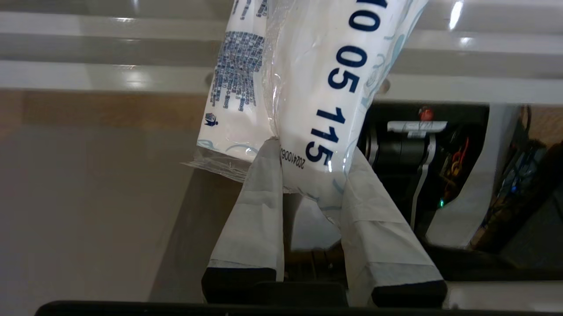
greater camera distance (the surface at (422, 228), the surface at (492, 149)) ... the surface at (422, 228)
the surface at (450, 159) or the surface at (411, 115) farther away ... the surface at (450, 159)
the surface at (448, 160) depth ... 71.3 centimetres
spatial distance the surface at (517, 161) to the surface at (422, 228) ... 27.5 centimetres
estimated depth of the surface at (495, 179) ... 71.2 centimetres
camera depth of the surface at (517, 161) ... 67.8 centimetres
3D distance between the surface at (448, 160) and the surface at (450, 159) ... 0.5 centimetres
